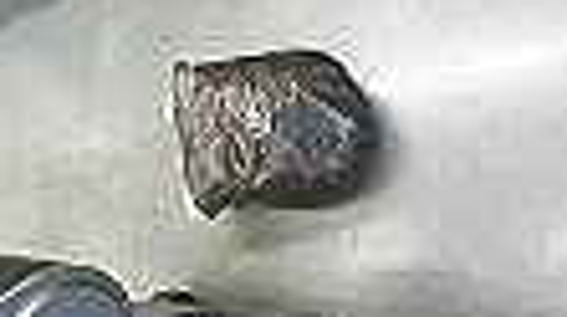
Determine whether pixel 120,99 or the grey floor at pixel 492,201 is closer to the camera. the grey floor at pixel 492,201
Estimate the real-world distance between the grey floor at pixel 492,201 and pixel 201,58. 67.6 centimeters
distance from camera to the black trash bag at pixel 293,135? 68.4 centimeters
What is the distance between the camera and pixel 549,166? 66.9 centimeters
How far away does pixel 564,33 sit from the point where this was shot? 69.5 centimeters
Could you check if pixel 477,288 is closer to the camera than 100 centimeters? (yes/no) yes
